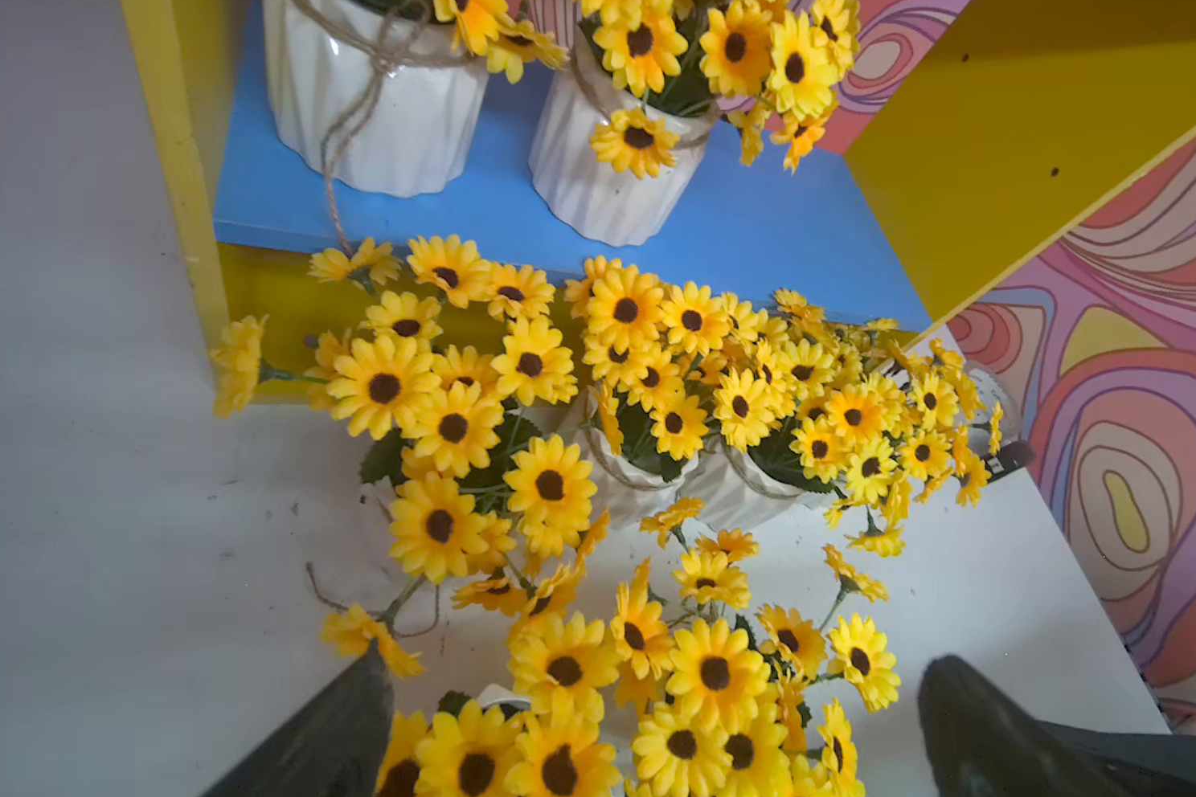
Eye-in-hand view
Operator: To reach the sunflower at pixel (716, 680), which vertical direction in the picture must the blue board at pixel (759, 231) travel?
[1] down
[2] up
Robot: [1]
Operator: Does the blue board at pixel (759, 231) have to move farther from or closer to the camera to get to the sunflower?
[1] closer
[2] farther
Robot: [1]
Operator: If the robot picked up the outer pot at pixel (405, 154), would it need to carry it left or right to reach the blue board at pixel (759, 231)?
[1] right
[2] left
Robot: [1]
